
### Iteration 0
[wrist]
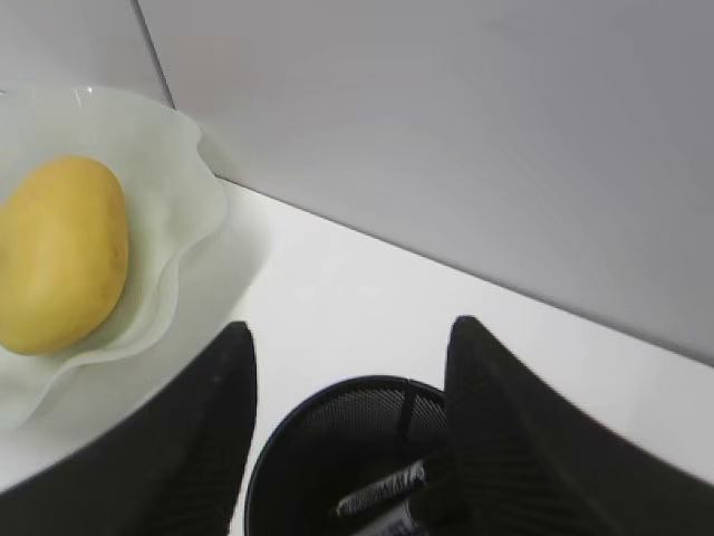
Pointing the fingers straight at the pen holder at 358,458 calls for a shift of 0.2 cm to the right and 6.4 cm down.
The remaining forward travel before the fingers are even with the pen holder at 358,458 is 3.6 cm.

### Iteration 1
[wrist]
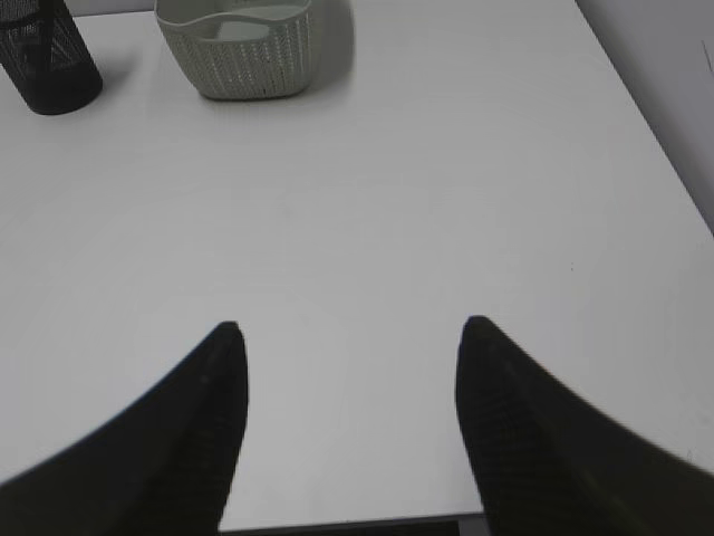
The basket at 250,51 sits 42.9 cm from the gripper's fingertips.
